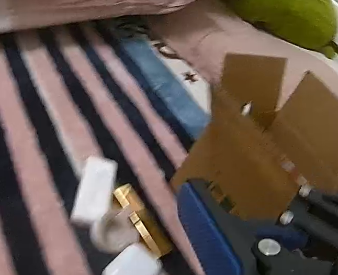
(1) I want to know how far the long white rectangular case near (94, 191) is from the rounded white earbud-style case near (132, 271). Measure in inches. A rough figure will do. Use a full sentence.
Solution: The long white rectangular case near (94, 191) and the rounded white earbud-style case near (132, 271) sit about 4in from each other.
(2) Is it the long white rectangular case near (94, 191) or the rounded white earbud-style case near (132, 271) that's farther from the camera? Use a full sentence.
Solution: Of the long white rectangular case near (94, 191) and the rounded white earbud-style case near (132, 271), the more distant from the viewpoint is the long white rectangular case.
(3) What's the depth of the spot at pixel (185, 102) in this frame, in inches? A rough figure will do. Use a full sentence.
Solution: Judging by eye, the spot at pixel (185, 102) is 21in from the camera.
(4) depth from camera for the spot at pixel (321, 43)
Measure in inches. A rough figure will do. Use a full sentence.
Solution: The range from the camera to the spot at pixel (321, 43) is 29in.
(5) The spot at pixel (139, 73) is how far from the camera, in inches? A rough figure will do. Use a full sentence.
Solution: Judging by eye, the spot at pixel (139, 73) is 22in from the camera.
